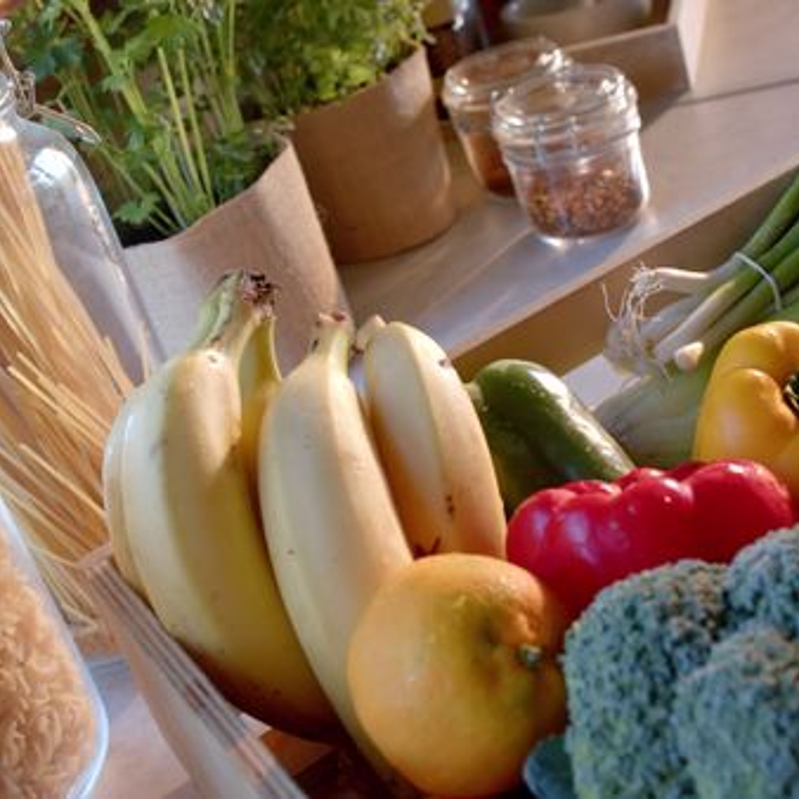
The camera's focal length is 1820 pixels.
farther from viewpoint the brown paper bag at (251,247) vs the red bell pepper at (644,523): the brown paper bag
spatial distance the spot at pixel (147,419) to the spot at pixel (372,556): 10.0 cm
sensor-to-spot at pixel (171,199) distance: 107.2 cm
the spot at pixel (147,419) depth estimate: 65.7 cm
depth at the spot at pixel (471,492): 66.3 cm
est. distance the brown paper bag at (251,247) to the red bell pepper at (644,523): 48.9 cm
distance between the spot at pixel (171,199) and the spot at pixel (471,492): 46.3 cm
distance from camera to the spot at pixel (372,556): 62.2 cm
